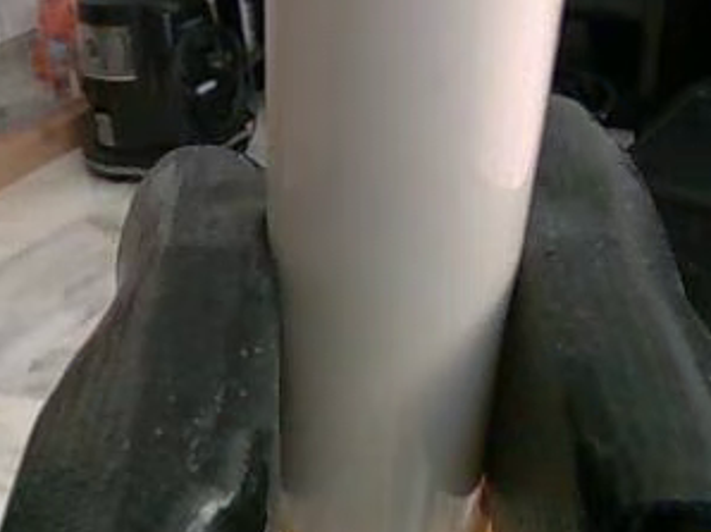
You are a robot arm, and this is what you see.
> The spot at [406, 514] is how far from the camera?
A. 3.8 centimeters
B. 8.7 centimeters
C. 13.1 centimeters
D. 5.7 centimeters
B. 8.7 centimeters
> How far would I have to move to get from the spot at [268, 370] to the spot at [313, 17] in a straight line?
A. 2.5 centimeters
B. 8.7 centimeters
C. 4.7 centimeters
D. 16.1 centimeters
A. 2.5 centimeters
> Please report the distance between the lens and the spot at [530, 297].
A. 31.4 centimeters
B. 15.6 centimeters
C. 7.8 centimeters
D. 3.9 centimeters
C. 7.8 centimeters
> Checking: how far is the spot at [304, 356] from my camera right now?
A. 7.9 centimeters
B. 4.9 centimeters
A. 7.9 centimeters
